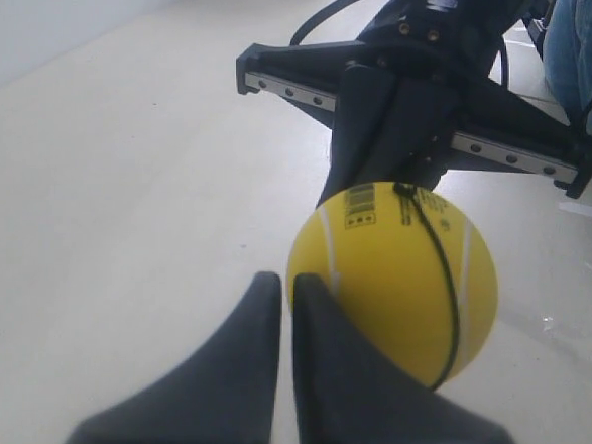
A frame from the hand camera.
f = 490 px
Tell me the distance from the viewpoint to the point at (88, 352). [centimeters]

32.5 cm

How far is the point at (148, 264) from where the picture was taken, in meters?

0.389 m

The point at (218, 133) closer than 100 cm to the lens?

yes

